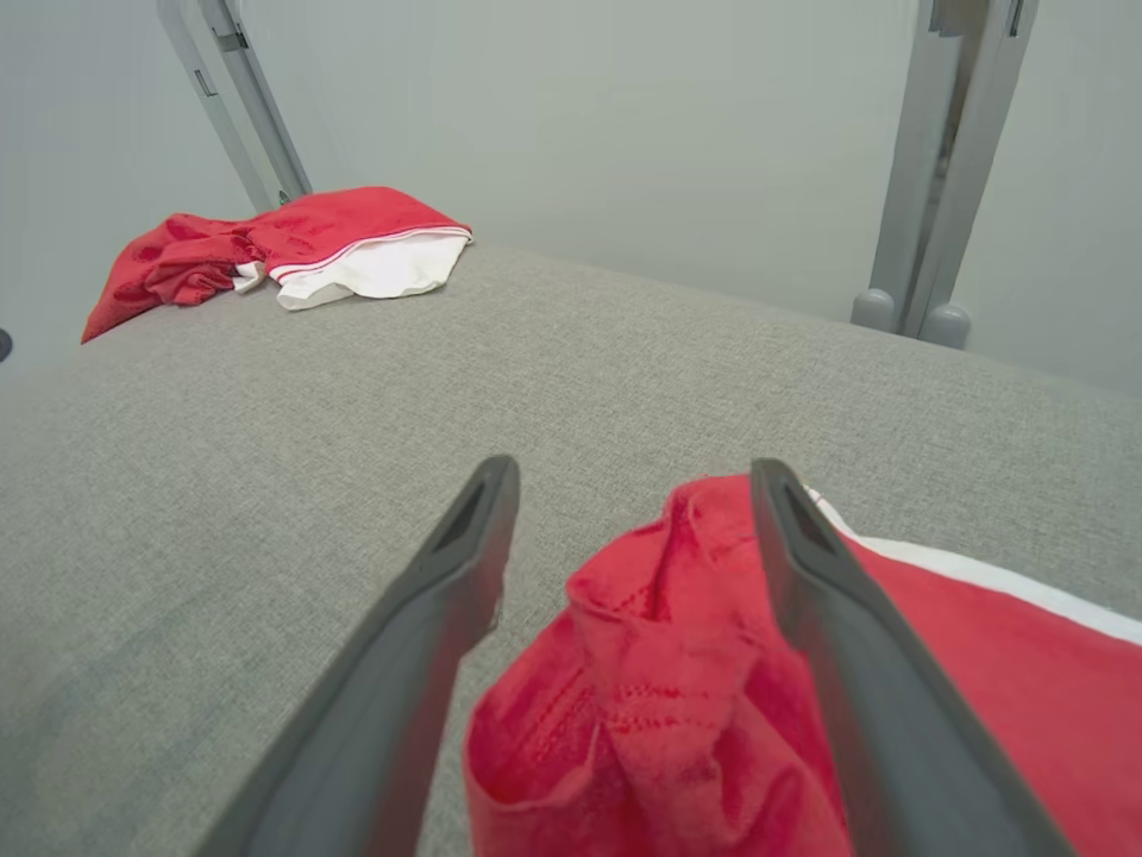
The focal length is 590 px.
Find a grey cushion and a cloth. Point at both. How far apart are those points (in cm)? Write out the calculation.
Grey cushion: at (139, 531), depth ≈ 27.1 cm
Cloth: at (351, 242), depth ≈ 48.6 cm
Gap across the image ≈ 20.3 cm
Depth gap = 48.6 - 27.1 = 21.5 cm
Distance = √(gap across the image² + depth gap²) = √(20.3² + 21.5²) = 29.6 cm
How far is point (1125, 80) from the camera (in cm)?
40.0
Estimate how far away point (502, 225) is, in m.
0.846
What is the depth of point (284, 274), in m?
0.443
